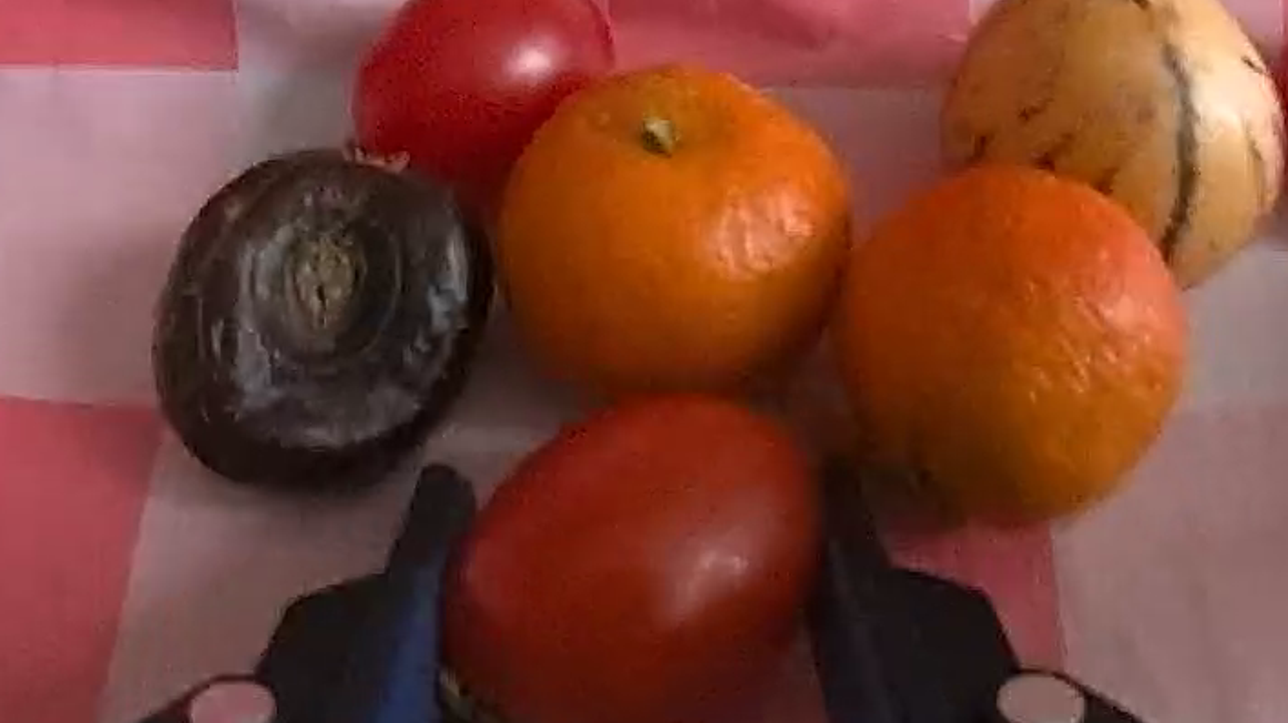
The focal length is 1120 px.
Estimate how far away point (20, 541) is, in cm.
12.7
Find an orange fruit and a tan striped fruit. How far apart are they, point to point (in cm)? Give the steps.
Orange fruit: pixel (671, 235), depth ≈ 11.9 cm
Tan striped fruit: pixel (1117, 81), depth ≈ 12.0 cm
Gap in the image plane ≈ 5.4 cm
Depth gap = 12.0 - 11.9 = 0.1 cm
Distance = sqrt(gap in the image plane^2 + depth gap^2) = sqrt(5.4^2 + 0.1^2) = 5.4 cm
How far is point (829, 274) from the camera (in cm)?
12.3
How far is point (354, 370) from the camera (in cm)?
12.2
